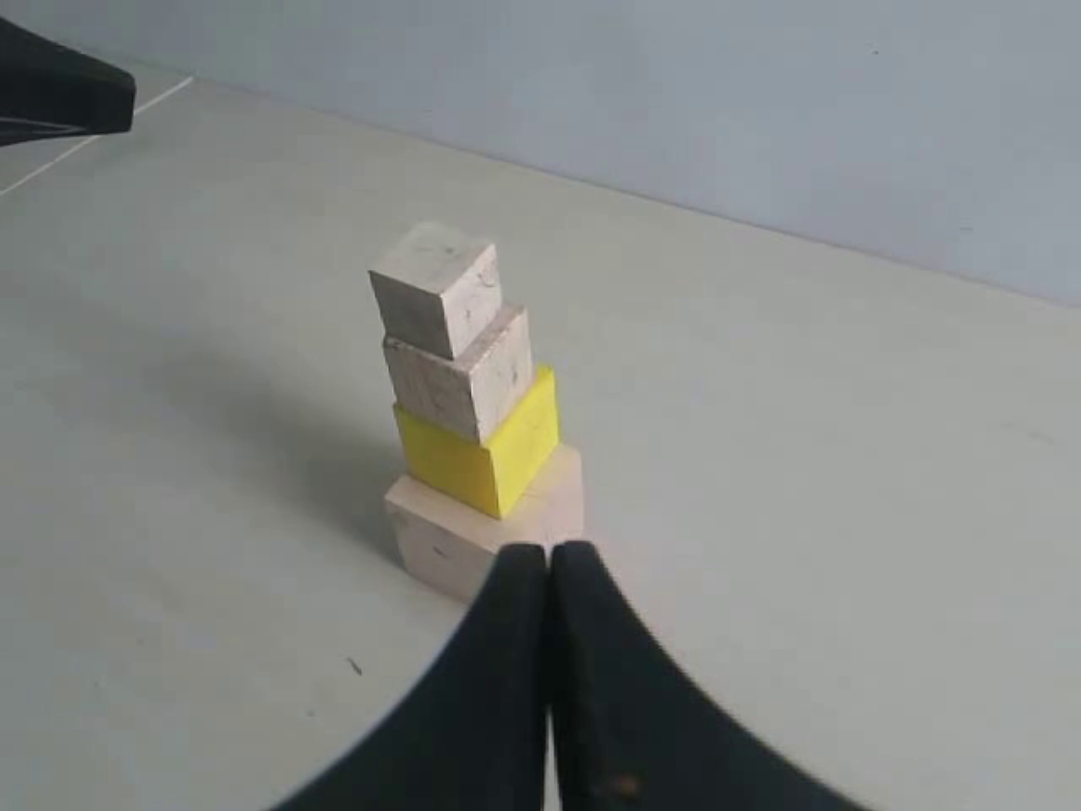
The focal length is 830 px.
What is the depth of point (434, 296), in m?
0.338
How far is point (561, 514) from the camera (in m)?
0.472
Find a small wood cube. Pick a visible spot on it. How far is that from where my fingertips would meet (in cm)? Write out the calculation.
Where the fingertips would meet: at (548, 608), depth ≈ 12.0 cm
Small wood cube: at (436, 279), depth ≈ 34.3 cm
Forward = object depth - fingertip depth = 34.3 - 12.0 = 22.3 cm
Right of the fingertips ≈ -4.3 cm
Down from the fingertips ≈ -7.3 cm
Total distance = √(forward² + right² + down²) = √(22.3² + (-4.3)² + (-7.3)²) = 23.9 cm
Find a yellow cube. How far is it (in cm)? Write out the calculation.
Position in the image: (490, 473)
Edges: (410, 471), (557, 432)
Apparent span = √((557 - 410)² + (471 - 432)²) = 152 px
Real span ≈ 8.2 cm
Distance from the camera = focal length × real span / apparent span = 830 × 8.2 / 152 = 44.8 cm
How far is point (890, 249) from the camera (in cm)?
68.2
